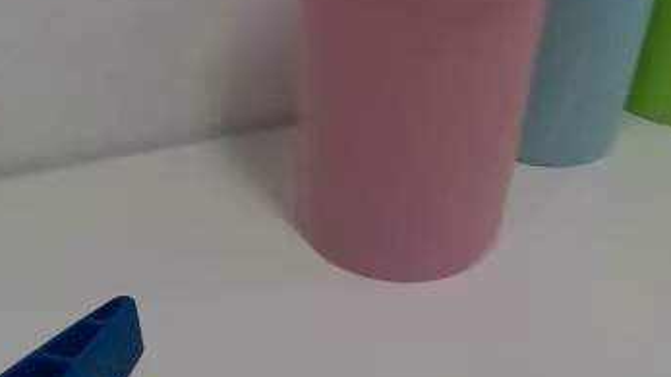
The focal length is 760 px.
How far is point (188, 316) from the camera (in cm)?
46.4
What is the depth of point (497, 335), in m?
0.472
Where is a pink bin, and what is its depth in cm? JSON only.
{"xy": [416, 49], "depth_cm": 42.0}
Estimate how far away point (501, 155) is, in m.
0.494
